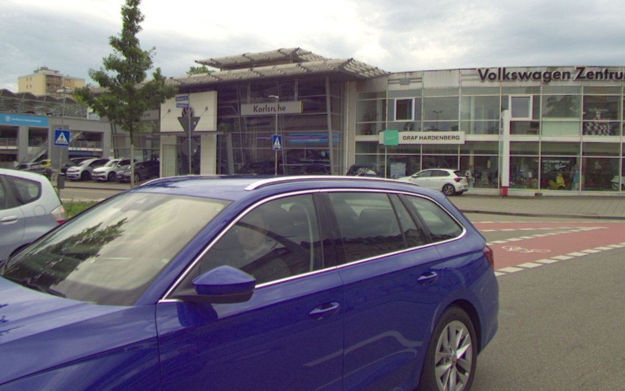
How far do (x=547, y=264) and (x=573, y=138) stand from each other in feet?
88.6

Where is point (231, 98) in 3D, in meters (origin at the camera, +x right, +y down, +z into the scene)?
(-6.11, -7.01, 40.88)

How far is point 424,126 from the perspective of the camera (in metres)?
36.2

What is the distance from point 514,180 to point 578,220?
16.5 metres

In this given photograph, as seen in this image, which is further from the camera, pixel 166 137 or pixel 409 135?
pixel 166 137

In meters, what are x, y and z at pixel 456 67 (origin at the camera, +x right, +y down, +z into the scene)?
(8.48, -7.41, 34.70)

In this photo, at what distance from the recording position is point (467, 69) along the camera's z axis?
34.6 meters

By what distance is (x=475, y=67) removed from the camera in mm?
34415

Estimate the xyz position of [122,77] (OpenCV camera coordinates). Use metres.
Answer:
(-5.55, -3.30, 15.46)

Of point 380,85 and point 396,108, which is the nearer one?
point 380,85

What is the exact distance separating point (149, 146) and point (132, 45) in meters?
36.0

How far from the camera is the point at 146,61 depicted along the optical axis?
15.5 metres

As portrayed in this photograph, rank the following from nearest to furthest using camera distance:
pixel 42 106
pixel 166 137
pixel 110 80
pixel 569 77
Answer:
pixel 110 80 → pixel 569 77 → pixel 166 137 → pixel 42 106

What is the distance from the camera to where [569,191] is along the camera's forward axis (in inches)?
1350

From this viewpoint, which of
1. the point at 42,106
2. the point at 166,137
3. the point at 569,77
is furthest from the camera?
the point at 42,106

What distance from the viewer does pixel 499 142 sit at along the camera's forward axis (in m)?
35.6

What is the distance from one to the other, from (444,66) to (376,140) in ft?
20.4

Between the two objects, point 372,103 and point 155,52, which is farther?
point 372,103

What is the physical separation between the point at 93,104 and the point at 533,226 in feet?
42.6

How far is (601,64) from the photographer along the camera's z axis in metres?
33.9

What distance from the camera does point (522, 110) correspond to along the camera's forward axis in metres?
38.3

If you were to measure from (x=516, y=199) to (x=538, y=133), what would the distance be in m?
6.48

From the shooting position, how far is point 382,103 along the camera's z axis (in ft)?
130
